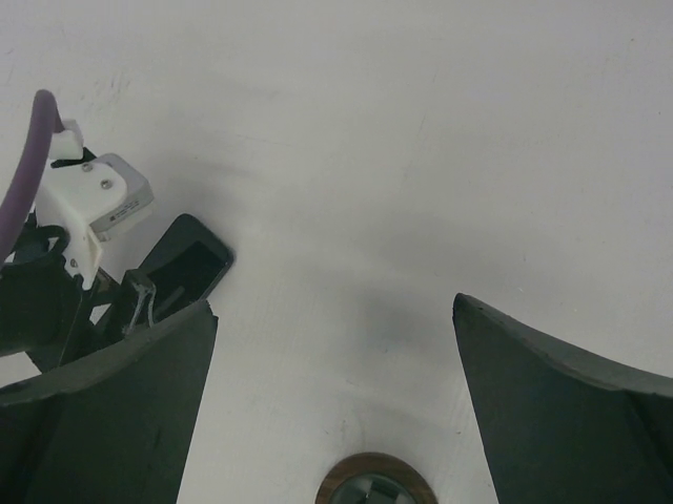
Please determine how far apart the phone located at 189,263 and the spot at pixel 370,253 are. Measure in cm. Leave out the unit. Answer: 16.0
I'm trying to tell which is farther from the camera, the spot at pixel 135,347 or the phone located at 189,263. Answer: phone located at 189,263
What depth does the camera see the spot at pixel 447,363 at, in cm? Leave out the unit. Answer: 30.5
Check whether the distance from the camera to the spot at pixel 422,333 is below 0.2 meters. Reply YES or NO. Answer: NO
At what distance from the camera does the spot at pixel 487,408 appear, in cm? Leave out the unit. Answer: 11.8
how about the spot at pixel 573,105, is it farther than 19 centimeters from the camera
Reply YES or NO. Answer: YES
